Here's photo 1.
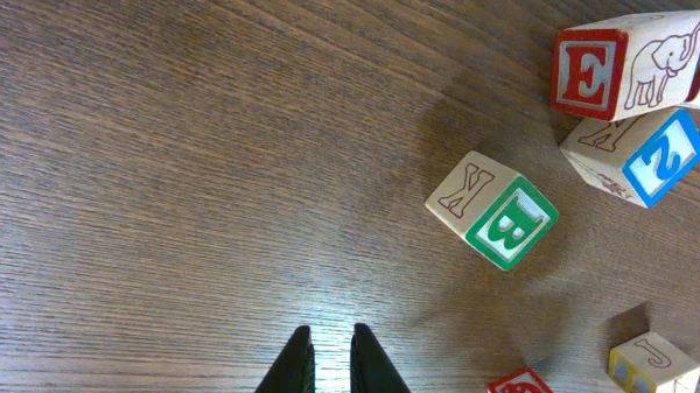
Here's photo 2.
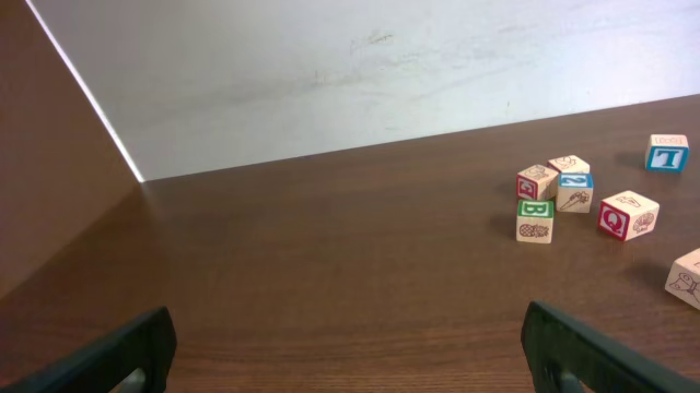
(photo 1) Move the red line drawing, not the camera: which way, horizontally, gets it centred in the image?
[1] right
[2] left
2
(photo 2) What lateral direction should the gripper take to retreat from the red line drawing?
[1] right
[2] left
2
